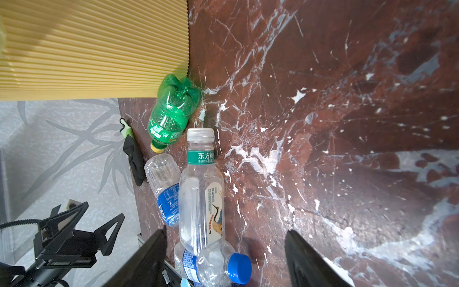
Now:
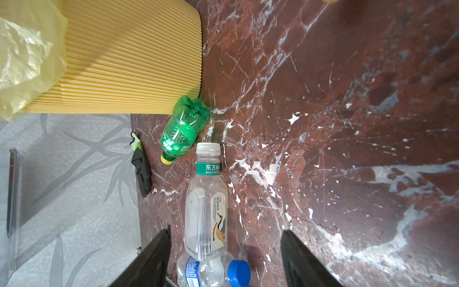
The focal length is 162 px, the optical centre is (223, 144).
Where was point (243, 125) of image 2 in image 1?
[238, 106]
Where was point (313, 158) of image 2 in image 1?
[321, 143]
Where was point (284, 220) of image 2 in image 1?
[286, 211]
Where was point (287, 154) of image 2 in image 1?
[290, 139]
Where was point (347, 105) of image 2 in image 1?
[367, 76]
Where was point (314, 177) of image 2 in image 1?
[323, 165]
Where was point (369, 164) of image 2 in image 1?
[392, 148]
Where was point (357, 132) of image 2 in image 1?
[379, 110]
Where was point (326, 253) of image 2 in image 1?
[334, 248]
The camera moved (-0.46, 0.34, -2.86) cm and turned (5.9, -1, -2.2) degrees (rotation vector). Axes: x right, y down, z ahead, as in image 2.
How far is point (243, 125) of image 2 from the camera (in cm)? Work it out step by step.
In image 1: (238, 106)
Lens distortion: small
Without the rotation = (238, 106) rotated by (-5.9, 1, 2.2) degrees = (242, 124)
Shift in x = 242 - 243 = -1 px, too small to triangulate
Depth ≈ 24.5 cm
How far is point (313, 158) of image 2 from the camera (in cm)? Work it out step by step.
In image 1: (321, 143)
Lens distortion: small
Without the rotation = (321, 143) rotated by (-5.9, 1, 2.2) degrees = (325, 164)
Shift in x = 325 - 313 = 12 px
Pixels from centre = 325 - 223 = 102 px
Depth = (focal length * move right - pixels from centre * move ahead) / shift = (162 * (-0.46) - 102 * (-2.86)) / 12 = (-74.52 - (-291.72)) / 12 = 217.2 / 12 = 18.1 cm
